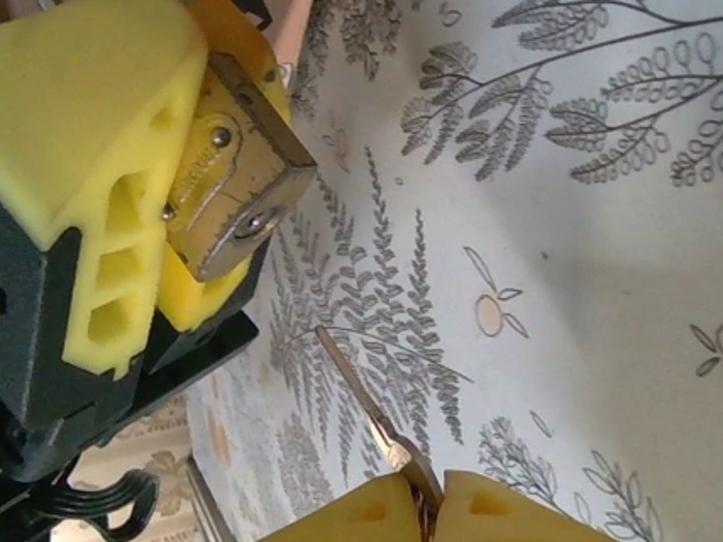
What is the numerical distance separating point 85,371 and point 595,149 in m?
0.091

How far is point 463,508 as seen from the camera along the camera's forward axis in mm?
79

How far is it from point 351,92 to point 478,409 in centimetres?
8.3

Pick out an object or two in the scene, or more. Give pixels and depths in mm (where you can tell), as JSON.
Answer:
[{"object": "small brass padlock", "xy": [234, 176], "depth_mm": 106}, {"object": "key", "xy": [364, 400]}]

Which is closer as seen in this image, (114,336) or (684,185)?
(684,185)

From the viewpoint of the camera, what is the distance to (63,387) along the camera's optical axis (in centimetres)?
11.4

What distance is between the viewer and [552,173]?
0.098 meters

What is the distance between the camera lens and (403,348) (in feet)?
0.516

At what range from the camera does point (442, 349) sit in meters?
0.139

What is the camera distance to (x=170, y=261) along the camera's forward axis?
0.123 metres

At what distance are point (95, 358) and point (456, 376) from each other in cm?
6.8

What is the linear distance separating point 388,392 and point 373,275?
3.0 cm

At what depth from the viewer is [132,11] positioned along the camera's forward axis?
0.102 metres

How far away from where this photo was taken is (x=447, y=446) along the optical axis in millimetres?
144

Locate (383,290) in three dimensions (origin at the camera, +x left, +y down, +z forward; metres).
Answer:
(-0.006, 0.005, 0.163)

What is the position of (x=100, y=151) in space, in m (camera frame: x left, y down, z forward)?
(0.037, -0.017, 0.096)

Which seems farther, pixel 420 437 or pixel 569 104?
pixel 420 437

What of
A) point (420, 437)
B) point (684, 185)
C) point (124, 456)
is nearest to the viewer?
point (684, 185)
